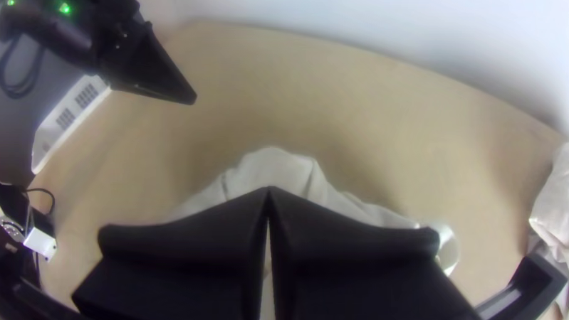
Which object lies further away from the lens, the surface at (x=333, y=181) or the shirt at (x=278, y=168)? surface at (x=333, y=181)
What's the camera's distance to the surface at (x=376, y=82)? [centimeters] 35.6
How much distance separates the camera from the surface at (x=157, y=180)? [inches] 13.1
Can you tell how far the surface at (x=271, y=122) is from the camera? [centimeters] 35.1
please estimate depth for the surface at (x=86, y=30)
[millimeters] 113
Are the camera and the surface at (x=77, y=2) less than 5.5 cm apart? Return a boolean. False
